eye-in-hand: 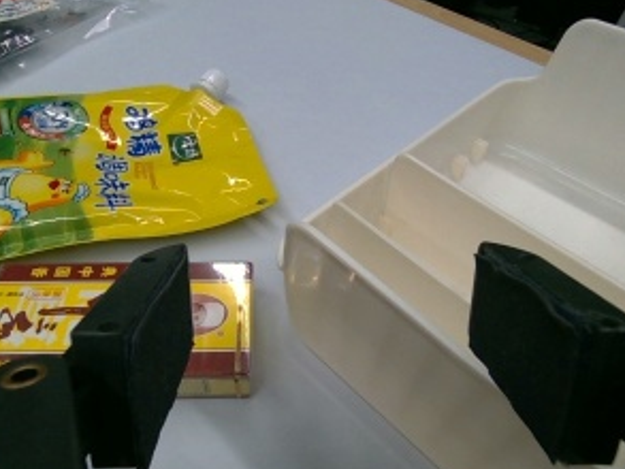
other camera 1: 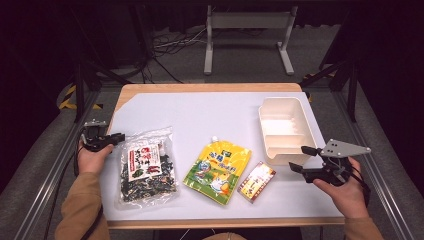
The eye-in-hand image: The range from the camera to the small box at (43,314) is 197 mm.
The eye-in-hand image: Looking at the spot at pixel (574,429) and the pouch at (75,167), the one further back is the pouch at (75,167).
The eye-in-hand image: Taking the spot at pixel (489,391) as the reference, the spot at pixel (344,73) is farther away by 282 mm.
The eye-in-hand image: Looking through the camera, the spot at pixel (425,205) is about 228 mm away.
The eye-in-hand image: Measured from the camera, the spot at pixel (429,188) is 219 mm away.
